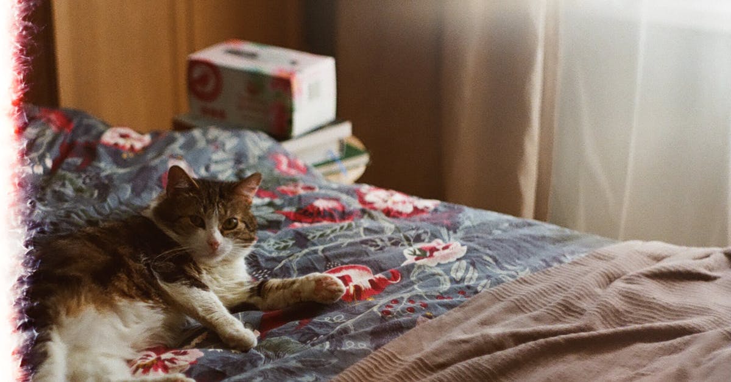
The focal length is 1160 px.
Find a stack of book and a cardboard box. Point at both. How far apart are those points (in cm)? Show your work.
Stack of book: at (310, 147), depth ≈ 224.3 cm
Cardboard box: at (262, 87), depth ≈ 219.3 cm
Difference across the image ≈ 14.2 cm
Depth difference = 224.3 - 219.3 = 5.0 cm
Total distance = √(difference across the image² + depth difference²) = √(14.2² + 5.0²) = 15.1 cm
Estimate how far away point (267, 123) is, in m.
2.218
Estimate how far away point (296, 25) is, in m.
2.713
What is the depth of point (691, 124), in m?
2.116
